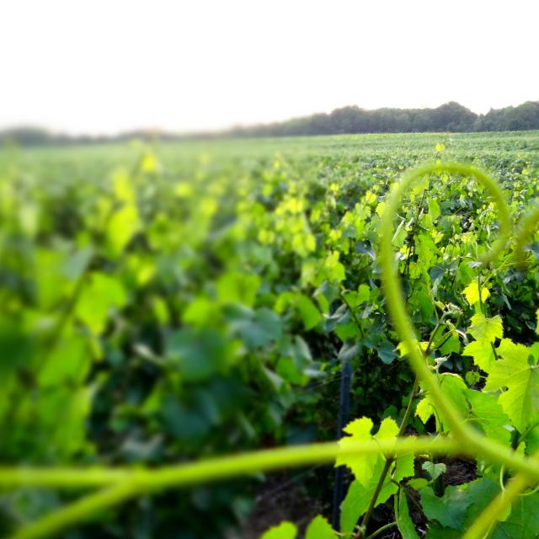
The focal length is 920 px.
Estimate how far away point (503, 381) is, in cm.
101.8
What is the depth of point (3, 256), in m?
0.51
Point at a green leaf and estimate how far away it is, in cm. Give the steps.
Location: (515, 383)
Edges: (505, 338), (525, 429)
Size in the image = sqrt((525 - 505)**2 + (429 - 338)**2) = 93 px
Actual size ~ 10.2 cm
Depth = focal length * actual size / size in the image = 920 * 10.2 / 93 = 100.9 cm
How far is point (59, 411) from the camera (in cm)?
53.0
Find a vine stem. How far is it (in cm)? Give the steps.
Location: (388, 462)
Edges: (360, 535), (418, 380)
Size in the image = sqrt((418 - 360)**2 + (535 - 380)**2) = 165 px
Actual size ~ 17.2 cm
Depth = focal length * actual size / size in the image = 920 * 17.2 / 165 = 95.9 cm
